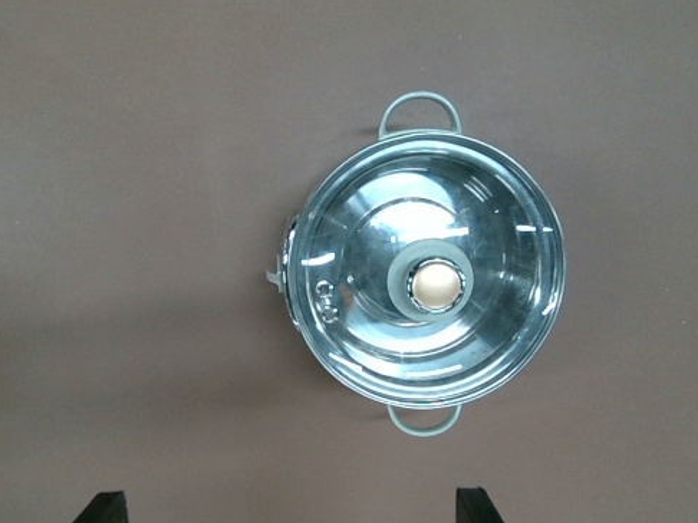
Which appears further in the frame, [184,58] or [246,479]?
[246,479]

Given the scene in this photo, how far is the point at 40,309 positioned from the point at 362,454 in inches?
15.80

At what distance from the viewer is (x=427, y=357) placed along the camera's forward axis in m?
0.560

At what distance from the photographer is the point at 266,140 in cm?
59.7

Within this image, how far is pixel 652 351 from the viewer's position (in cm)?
63.1

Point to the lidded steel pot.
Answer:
(431, 289)

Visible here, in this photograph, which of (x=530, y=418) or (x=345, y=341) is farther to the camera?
(x=530, y=418)

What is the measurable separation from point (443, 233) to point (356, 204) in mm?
95

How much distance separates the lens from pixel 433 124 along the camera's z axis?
0.598m

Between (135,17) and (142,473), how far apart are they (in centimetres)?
50.4

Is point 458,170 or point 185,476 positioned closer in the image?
point 458,170

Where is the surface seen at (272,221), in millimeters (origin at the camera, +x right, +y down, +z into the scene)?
(-84, -42, 606)

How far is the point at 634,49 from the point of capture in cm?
59.9

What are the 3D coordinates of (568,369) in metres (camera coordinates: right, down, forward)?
(0.248, 0.123, 0.631)

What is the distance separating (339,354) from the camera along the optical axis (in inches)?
20.17

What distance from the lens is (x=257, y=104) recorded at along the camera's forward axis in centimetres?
59.4

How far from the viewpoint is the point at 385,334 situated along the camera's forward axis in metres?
0.582

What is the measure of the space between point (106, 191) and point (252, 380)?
0.855 ft
